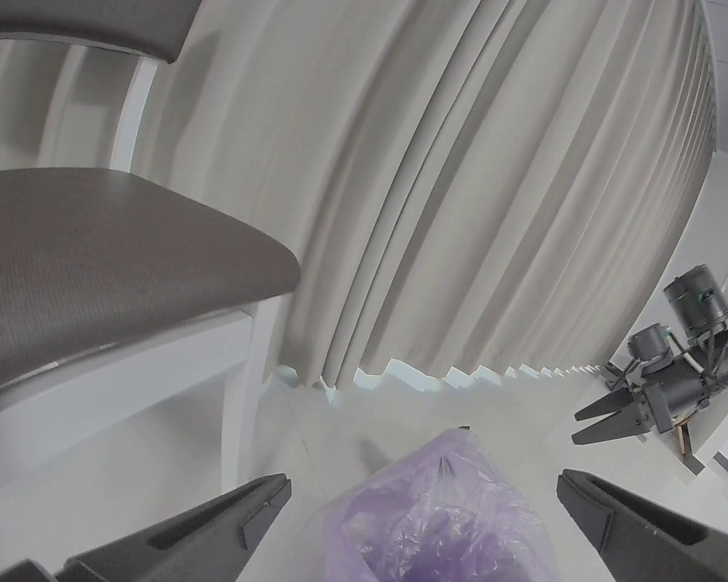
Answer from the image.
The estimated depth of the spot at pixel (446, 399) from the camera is 913 mm.
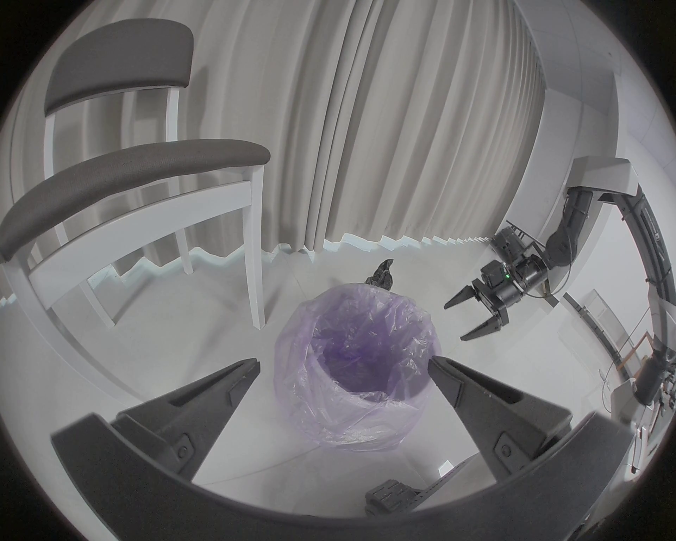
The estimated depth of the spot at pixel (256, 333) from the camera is 474 mm.
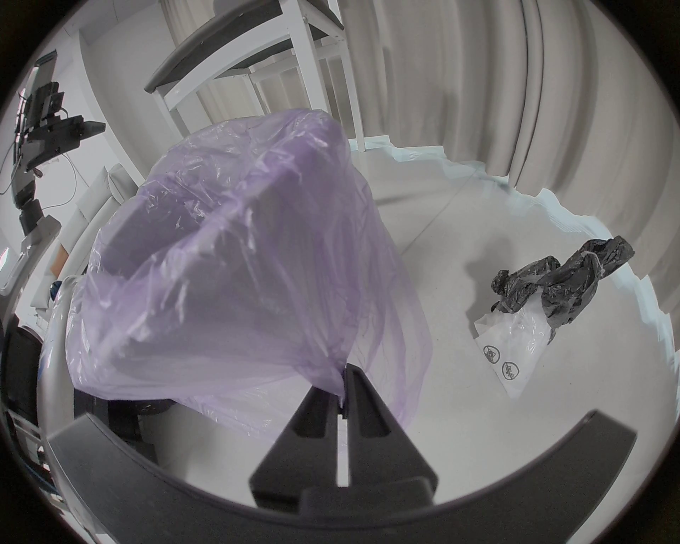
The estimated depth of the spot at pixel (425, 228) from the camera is 337 mm.
